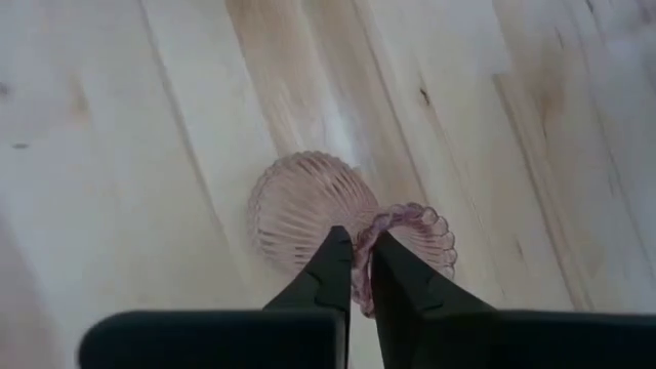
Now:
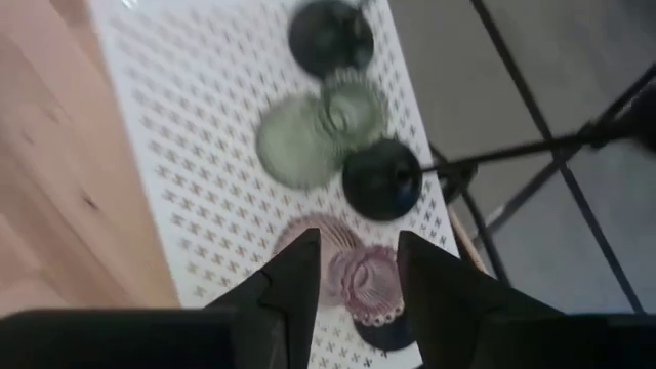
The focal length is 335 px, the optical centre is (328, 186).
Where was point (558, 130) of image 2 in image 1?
out of view
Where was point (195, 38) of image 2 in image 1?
out of view
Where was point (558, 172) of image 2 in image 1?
out of view
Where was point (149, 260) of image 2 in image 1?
[480, 199]
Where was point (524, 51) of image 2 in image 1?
out of view
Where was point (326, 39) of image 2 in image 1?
out of view
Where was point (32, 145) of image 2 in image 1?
out of view
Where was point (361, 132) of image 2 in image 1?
out of view
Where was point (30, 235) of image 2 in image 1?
[354, 116]
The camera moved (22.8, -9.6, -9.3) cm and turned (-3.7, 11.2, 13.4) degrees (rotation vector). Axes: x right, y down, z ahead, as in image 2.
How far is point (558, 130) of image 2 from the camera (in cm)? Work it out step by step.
In image 1: out of view, so can't triangulate
Depth ≈ 180.8 cm
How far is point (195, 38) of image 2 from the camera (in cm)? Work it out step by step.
In image 1: out of view, so can't triangulate
Depth ≈ 22.3 cm
